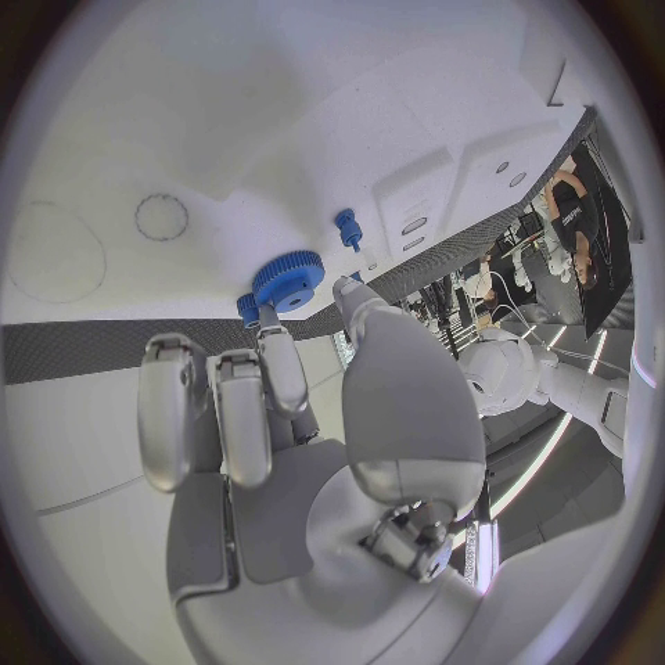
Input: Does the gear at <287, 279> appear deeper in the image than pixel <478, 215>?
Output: No
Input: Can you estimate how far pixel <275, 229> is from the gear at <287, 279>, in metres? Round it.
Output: Around 0.04 metres
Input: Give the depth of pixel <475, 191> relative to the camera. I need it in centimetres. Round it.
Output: Around 12 centimetres
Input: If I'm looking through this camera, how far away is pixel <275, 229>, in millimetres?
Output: Around 97 millimetres
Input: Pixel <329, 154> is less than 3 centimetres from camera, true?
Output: No
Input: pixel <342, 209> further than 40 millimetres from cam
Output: Yes
